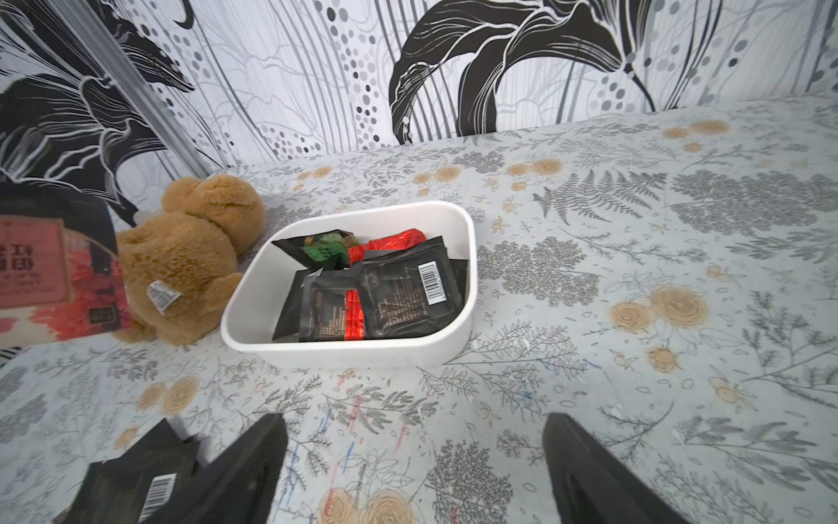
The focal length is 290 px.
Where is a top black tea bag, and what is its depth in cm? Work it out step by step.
Location: (408, 293)
Opposite edges: (363, 308), (454, 278)
Apparent size = √((454 - 363)² + (308 - 278)²) = 96 px
Actual size ≈ 8.5 cm
Depth = focal length · actual size / apparent size = 290 · 8.5 / 96 = 25.7 cm
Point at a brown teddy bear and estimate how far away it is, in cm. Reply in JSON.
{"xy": [179, 253], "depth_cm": 30.8}
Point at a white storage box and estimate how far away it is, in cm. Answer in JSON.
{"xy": [251, 313], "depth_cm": 30.9}
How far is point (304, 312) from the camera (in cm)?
28.8
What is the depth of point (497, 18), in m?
0.426
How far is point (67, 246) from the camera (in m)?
0.160
